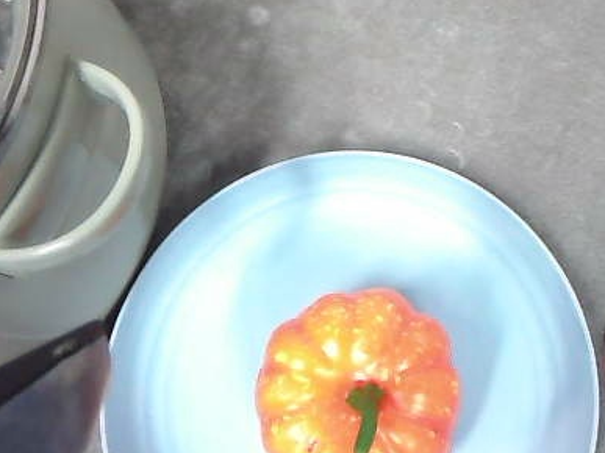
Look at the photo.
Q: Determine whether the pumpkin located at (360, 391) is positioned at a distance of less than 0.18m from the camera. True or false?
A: false
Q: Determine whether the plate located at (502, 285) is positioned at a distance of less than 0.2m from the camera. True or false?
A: false
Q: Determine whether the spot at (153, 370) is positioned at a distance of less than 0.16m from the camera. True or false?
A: false
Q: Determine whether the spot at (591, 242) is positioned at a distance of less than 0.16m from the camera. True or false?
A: false
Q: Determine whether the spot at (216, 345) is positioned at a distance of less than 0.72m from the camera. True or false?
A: true
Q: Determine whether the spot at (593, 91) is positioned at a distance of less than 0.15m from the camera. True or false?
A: false
